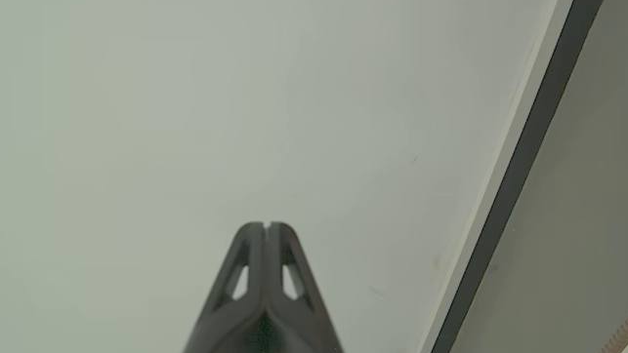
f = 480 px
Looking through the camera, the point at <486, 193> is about 802 mm away.
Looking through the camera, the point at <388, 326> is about 942 mm away.
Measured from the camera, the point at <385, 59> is 680 mm away.
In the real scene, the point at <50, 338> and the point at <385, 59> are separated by 776 mm, point to point.
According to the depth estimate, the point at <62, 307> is 815 mm from the camera.
